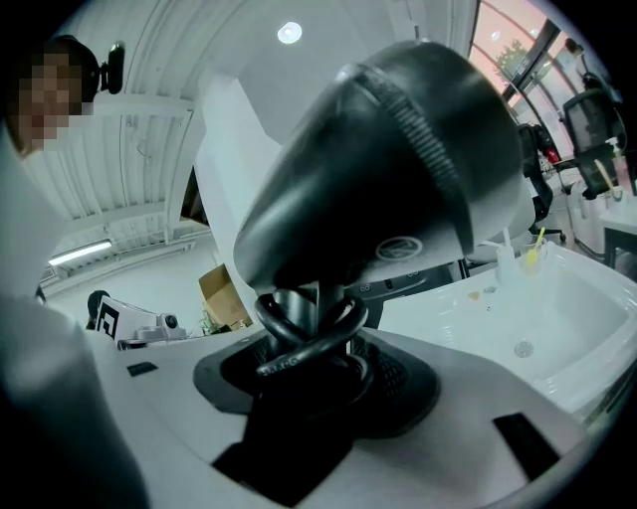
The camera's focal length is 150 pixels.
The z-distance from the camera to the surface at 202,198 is 1.35m.
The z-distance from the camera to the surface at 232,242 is 1.21m.
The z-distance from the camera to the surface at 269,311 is 0.09m.
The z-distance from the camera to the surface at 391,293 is 0.68m.
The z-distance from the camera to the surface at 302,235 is 0.07m.
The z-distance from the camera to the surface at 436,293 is 0.46m.
